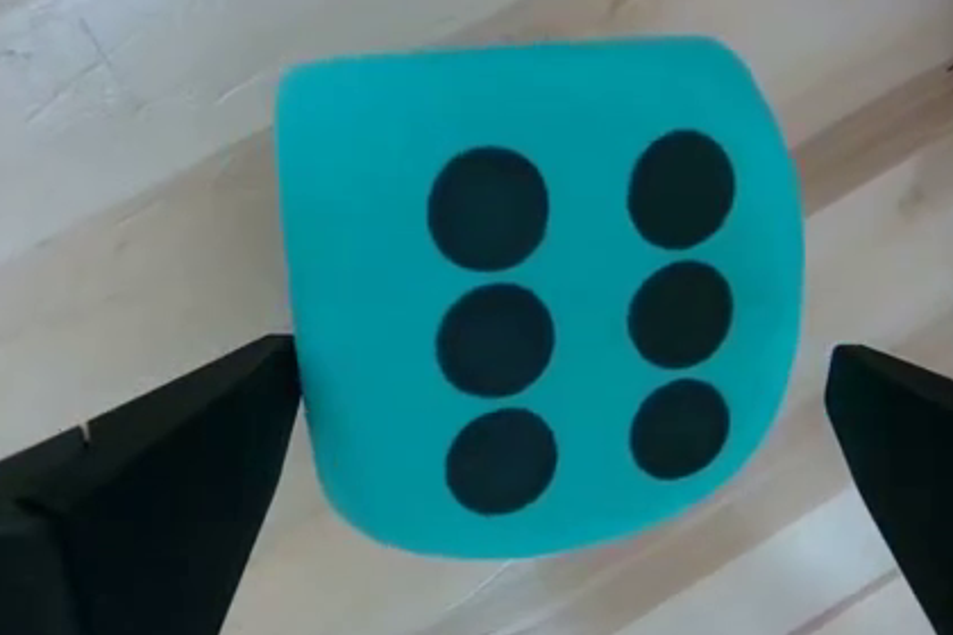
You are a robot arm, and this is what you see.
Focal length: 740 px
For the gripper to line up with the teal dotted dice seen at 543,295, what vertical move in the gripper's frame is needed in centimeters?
Go 0.9 centimeters up.
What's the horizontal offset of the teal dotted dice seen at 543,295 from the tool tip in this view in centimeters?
Probably 0.4 centimeters to the left.
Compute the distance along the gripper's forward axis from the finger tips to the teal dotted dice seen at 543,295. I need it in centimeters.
0.5 centimeters or so.
